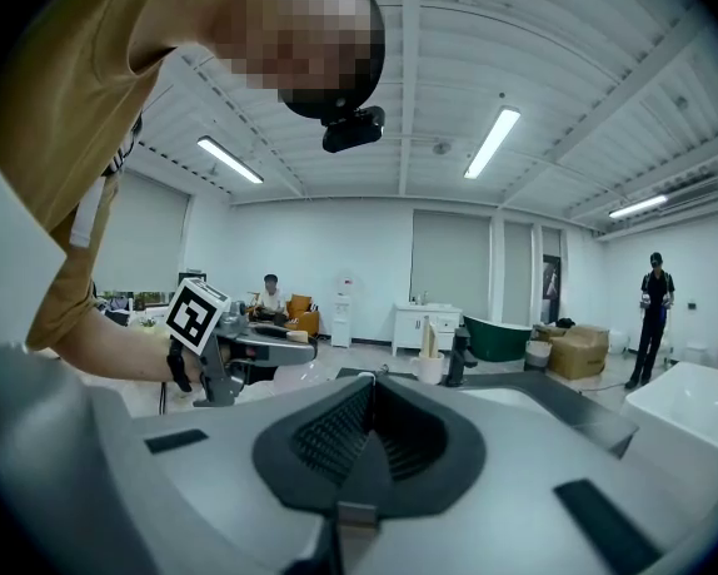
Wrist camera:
Estimate the distance that separates the point at (315, 236) and the point at (435, 251). In feet, please.
7.0

Please report the distance between the lens and the point at (489, 183). In feet, please.
7.7

how far away is the point at (218, 320) from the point at (489, 183)
In feet, please.
11.5

Looking at this photo, what's the depth of the point at (435, 251)? In feet, please.
9.9

Give the range difference of the point at (315, 236) relative to the point at (218, 320). In feet, please.
10.3

Could you check if the point at (532, 390) is closer to the camera than 3 feet? Answer yes or no.
Yes.

Depth estimate for the point at (348, 192), please. In feet, please.
10.1

